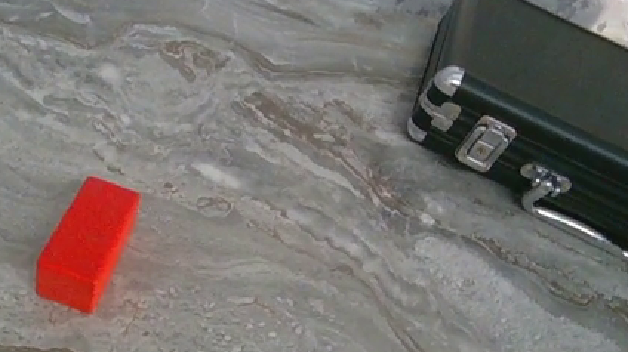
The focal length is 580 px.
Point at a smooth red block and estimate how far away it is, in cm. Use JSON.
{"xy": [88, 243], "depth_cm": 27.5}
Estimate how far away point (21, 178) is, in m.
0.327
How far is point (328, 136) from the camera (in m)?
0.426
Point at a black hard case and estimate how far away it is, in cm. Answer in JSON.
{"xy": [596, 126], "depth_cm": 40.2}
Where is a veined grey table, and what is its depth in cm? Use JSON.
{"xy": [285, 275], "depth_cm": 33.2}
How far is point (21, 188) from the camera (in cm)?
32.2
